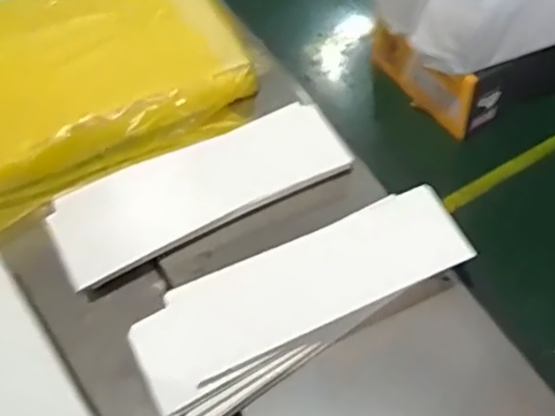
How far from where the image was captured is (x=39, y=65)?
93.2 centimetres

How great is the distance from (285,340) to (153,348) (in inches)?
4.88

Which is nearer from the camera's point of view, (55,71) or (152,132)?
(152,132)

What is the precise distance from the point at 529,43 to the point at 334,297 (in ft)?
1.378

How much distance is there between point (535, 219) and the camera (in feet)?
2.762

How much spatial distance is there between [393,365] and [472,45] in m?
0.393

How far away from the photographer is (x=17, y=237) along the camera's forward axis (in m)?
0.796

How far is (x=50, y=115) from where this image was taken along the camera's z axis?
0.895 metres

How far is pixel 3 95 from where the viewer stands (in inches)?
35.19

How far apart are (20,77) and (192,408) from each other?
530 millimetres

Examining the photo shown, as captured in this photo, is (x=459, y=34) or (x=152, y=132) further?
(x=152, y=132)

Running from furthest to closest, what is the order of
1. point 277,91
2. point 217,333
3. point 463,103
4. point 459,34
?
point 277,91
point 463,103
point 459,34
point 217,333

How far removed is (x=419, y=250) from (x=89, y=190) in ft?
1.325

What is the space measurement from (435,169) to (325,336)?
1.208ft

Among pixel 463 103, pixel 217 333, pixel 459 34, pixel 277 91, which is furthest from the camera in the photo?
pixel 277 91

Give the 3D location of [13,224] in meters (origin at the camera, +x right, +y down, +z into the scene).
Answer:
(-0.296, 0.015, 0.807)

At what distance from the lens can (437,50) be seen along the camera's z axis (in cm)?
76.3

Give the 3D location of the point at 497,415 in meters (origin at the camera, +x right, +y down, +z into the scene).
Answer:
(0.241, 0.227, 0.686)

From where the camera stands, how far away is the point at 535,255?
2.735 ft

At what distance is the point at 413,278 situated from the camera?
661mm

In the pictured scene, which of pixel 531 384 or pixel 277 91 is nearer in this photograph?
pixel 531 384

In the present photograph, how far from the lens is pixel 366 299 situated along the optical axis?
658mm

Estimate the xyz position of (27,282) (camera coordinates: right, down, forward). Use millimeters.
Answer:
(-268, 79, 774)
